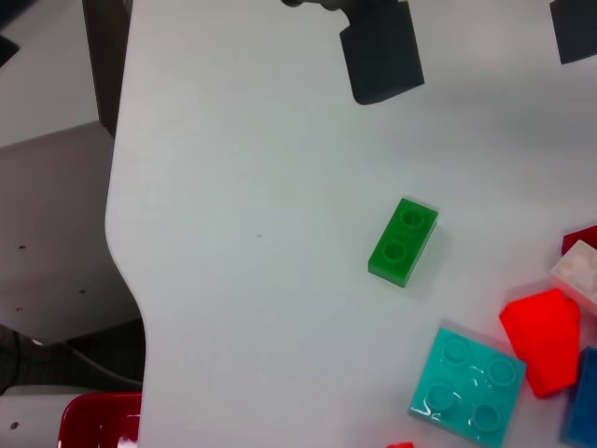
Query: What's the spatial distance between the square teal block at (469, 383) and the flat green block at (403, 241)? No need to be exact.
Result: 2 inches.
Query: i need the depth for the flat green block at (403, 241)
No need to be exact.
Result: 8 inches.
